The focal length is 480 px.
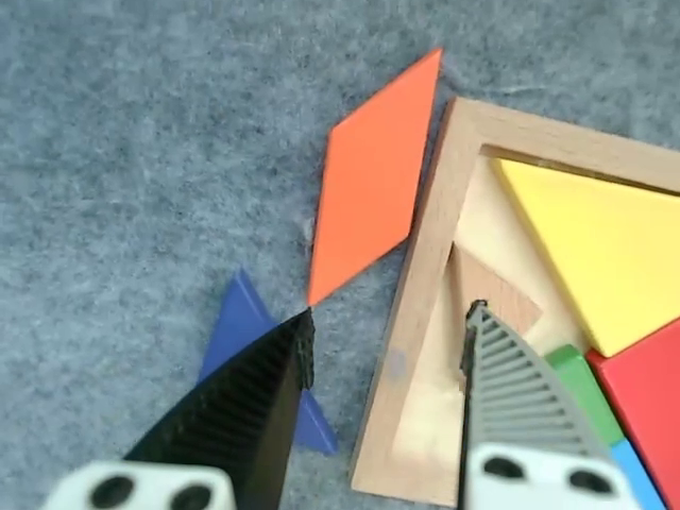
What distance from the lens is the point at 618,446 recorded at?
0.489 ft

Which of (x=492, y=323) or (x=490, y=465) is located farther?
(x=492, y=323)

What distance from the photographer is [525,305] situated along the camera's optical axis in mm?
143

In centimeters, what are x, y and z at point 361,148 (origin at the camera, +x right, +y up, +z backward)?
(0.6, 2.8, -12.5)

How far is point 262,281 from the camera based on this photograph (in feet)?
0.467

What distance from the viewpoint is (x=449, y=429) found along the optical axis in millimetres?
155

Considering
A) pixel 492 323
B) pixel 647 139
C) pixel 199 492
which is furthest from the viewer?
pixel 647 139

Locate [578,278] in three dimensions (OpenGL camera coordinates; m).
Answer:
(0.067, -0.006, -0.135)

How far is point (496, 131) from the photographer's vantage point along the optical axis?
125mm

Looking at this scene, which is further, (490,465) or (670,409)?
(670,409)

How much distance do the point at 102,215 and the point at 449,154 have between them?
0.097 metres

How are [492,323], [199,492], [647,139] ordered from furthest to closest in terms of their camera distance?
[647,139]
[492,323]
[199,492]

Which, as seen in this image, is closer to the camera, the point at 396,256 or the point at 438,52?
the point at 438,52

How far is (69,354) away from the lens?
14.6 centimetres

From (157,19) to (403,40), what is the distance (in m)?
0.063

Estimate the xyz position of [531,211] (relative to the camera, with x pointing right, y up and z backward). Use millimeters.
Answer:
(52, 12, -130)

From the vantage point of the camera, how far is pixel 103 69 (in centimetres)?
12.6

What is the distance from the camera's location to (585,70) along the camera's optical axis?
0.130 metres

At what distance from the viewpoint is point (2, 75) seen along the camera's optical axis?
125 millimetres

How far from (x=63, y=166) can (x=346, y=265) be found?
0.270ft

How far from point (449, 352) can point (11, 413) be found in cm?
13.8

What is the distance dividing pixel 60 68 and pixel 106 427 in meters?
0.107

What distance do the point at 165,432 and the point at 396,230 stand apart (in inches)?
2.97
